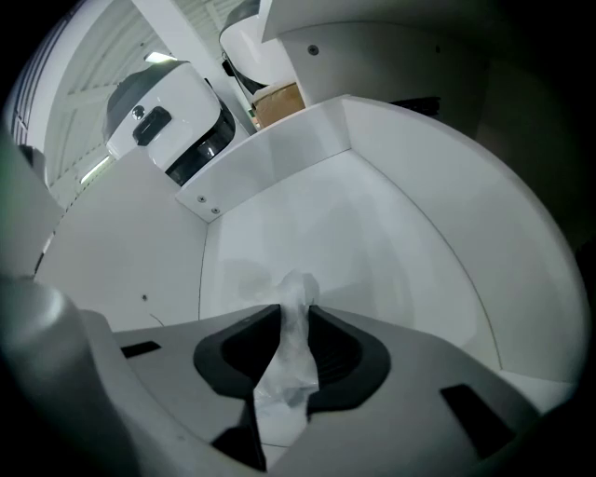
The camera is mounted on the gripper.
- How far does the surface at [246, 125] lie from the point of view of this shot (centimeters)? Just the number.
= 64.1
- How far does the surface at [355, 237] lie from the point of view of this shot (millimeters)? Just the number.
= 135
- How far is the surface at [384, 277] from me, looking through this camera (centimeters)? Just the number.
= 10.8
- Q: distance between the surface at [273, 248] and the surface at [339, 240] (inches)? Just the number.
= 3.1
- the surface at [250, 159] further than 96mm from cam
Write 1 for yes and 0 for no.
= 1
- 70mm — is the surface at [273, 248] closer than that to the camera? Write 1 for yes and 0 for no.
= 0
